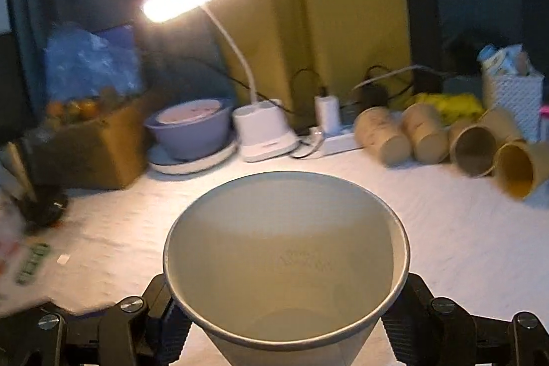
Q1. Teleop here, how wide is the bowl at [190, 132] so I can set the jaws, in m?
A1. 0.134 metres

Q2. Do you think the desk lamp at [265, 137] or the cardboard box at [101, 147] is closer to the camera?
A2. The cardboard box

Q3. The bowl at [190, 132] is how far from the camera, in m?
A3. 0.480 metres

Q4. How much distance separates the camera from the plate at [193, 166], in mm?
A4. 490 millimetres

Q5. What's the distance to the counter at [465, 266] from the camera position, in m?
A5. 0.240 metres

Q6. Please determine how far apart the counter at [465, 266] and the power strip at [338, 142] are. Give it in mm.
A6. 296 millimetres

